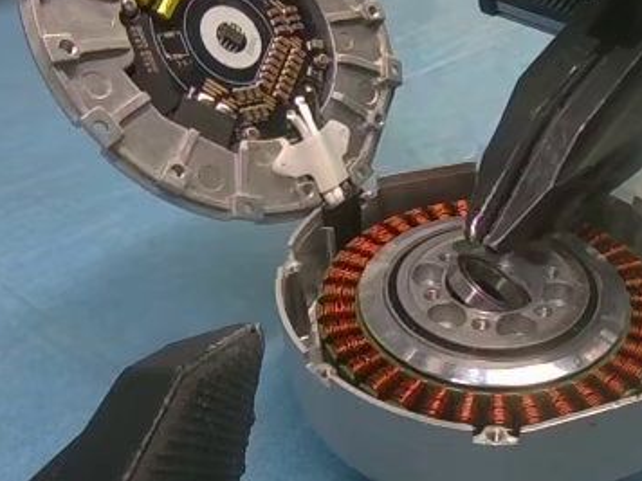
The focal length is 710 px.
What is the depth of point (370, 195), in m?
0.177
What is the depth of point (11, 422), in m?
0.163
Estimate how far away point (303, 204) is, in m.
0.164
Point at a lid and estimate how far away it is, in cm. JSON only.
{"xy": [197, 8], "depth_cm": 16.1}
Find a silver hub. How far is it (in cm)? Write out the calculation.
Location: (476, 319)
Edges: (362, 289), (626, 326)
Size in the image = √((626 - 362)² + (326 - 289)²) = 267 px
Actual size ≈ 5.6 cm
Depth = focal length × actual size / size in the image = 710 × 5.6 / 267 = 14.9 cm
